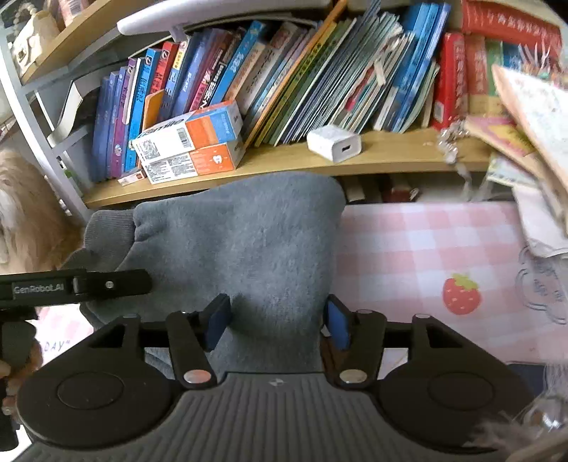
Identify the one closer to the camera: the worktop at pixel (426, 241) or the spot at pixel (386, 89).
the worktop at pixel (426, 241)
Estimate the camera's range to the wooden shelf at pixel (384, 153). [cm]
around 28.2 cm
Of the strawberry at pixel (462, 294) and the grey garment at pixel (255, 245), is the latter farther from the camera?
no
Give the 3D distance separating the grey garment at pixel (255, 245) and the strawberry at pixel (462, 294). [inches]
around 6.9 in
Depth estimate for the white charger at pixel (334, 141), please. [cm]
around 27.2 cm
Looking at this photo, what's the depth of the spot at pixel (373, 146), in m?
around 0.296 m
